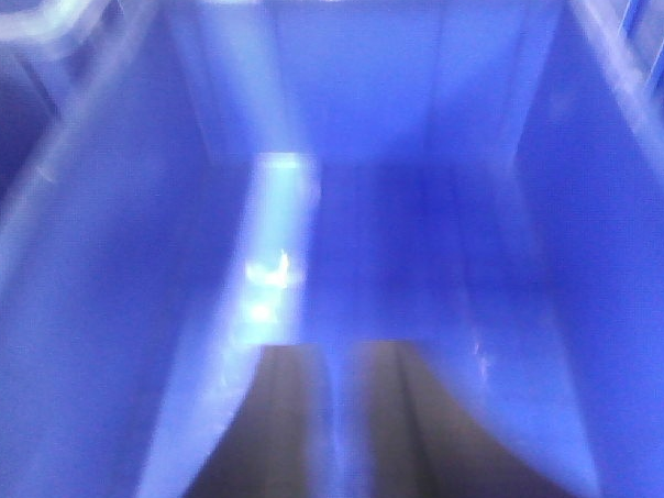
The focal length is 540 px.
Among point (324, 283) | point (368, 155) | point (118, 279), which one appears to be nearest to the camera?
point (118, 279)

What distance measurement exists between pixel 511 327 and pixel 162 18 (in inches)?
14.81

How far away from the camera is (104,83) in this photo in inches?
14.45

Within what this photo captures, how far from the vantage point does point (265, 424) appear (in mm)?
84

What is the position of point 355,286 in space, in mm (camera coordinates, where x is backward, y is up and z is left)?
(-459, -31, -20)

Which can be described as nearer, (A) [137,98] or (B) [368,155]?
(A) [137,98]

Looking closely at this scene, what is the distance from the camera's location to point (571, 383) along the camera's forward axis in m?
0.392

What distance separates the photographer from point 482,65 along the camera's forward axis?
48.2 cm

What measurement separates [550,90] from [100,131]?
35.0cm

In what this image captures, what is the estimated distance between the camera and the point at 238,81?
501 mm

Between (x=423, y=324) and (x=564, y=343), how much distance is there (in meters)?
0.103

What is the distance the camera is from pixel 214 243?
49.1cm

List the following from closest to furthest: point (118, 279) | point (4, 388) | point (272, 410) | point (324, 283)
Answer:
point (272, 410), point (4, 388), point (118, 279), point (324, 283)

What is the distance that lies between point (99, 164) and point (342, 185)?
0.252 meters

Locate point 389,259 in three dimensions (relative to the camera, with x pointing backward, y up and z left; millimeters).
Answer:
(-477, -10, -51)

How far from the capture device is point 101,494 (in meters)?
0.337

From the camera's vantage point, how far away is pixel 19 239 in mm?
271

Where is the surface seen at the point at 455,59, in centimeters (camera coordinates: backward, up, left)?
(-48.0, 16.8, -11.0)

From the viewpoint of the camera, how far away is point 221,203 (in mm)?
525

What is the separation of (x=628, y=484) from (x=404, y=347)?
28.8 cm

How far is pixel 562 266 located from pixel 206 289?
0.930ft

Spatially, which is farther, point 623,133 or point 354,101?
point 354,101

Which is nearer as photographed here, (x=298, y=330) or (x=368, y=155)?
(x=298, y=330)
